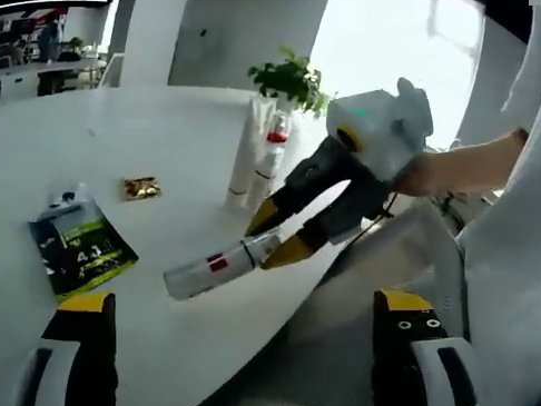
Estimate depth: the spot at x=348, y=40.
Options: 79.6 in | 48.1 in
79.6 in
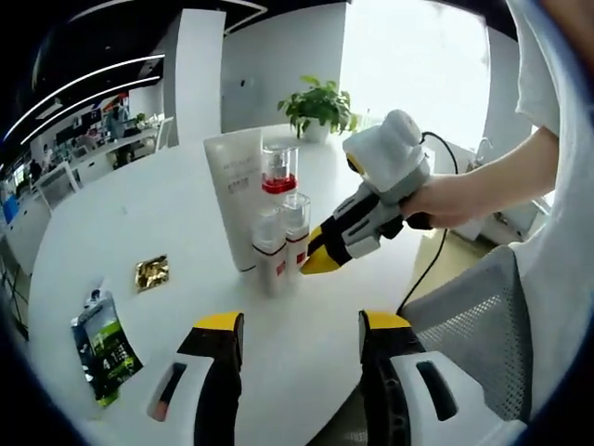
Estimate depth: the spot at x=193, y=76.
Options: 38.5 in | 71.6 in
71.6 in
